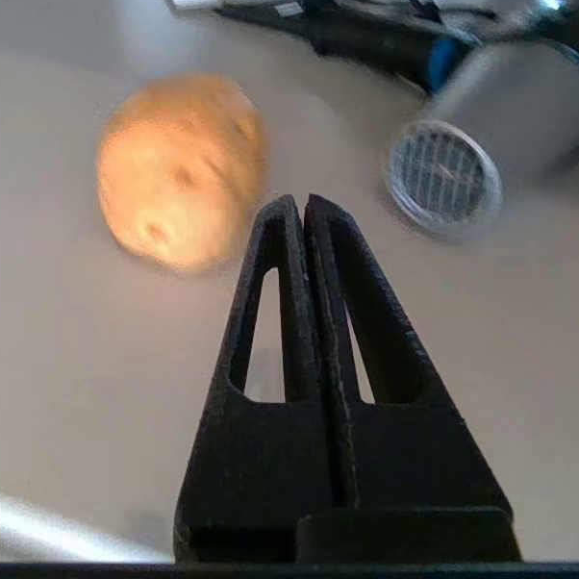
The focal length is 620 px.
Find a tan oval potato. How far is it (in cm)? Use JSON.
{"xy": [181, 154], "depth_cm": 21.0}
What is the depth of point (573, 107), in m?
0.284
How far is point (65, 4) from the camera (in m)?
0.414
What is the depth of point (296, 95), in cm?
36.7
